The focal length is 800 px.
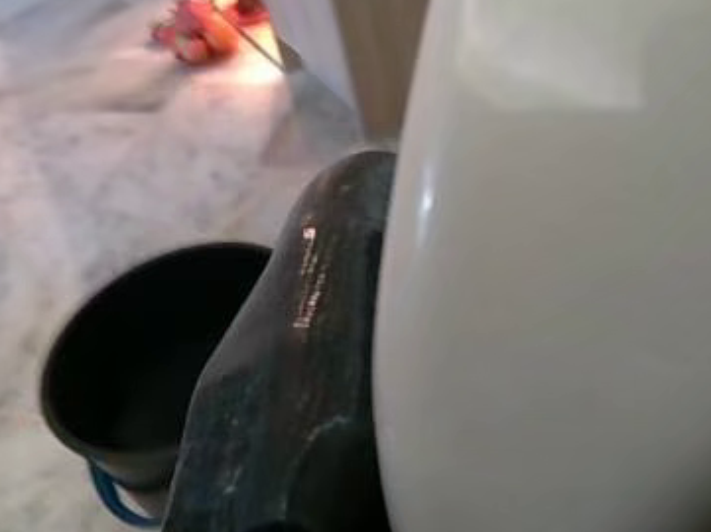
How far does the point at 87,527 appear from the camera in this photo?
0.98 metres

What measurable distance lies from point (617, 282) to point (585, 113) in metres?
0.01

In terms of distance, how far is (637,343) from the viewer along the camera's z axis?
0.07m

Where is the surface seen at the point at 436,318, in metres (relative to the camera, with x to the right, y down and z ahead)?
(0.007, 0.005, 0.072)

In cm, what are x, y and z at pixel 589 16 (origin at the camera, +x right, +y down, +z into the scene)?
(1.9, -2.0, 6.1)

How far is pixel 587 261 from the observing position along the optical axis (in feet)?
0.22

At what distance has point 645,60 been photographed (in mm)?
60

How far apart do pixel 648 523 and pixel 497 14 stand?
0.05m

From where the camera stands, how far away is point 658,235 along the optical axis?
0.210 ft

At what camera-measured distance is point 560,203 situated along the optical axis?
0.07 m

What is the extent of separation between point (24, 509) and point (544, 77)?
108.3cm

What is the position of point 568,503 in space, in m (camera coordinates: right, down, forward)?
(0.020, 0.022, 0.076)

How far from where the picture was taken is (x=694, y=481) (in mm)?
73

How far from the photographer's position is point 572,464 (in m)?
0.07

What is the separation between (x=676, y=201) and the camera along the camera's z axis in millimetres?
63

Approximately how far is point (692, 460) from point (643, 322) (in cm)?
1.4

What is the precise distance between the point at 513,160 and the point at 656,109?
0.040 feet
